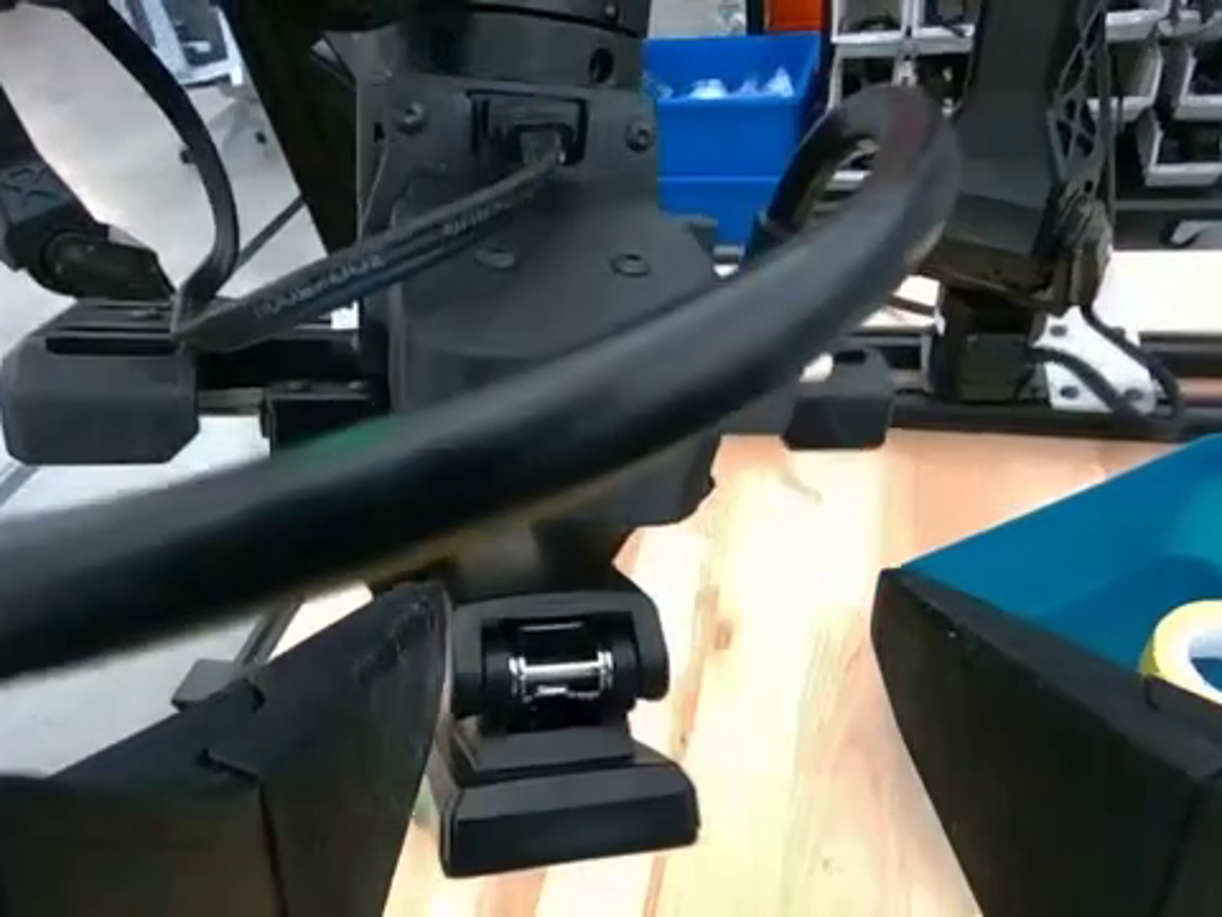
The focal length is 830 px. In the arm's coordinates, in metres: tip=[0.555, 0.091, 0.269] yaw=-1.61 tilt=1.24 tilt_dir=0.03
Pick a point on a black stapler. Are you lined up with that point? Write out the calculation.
Black stapler: at (553, 742)
Where the gripper would land if lowered vertically: (667, 651)
Error right in the picture ≈ -0.017 m
Error up in the picture ≈ -0.008 m
Picture right, in the arm's axes = (cos(yaw), sin(yaw)) = (cos(-1.61), sin(-1.61)) = (-0.039, -0.999)
Picture up, in the arm's axes = (-sin(yaw), cos(yaw)) = (0.999, -0.039)
Move = error right * picture right + error up * picture up = -0.017 * (-0.039, -0.999) + (-0.008) * (0.999, -0.039) = (-0.007, 0.017) m
Target = tip + move = (0.555, 0.091) + (-0.007, 0.017) = (0.548, 0.108) m
Length of the move = sqrt((-0.007)^2 + 0.017^2) = 0.018 m
Lined up (within 0.02 m)? 0.018 < 0.02, so yes
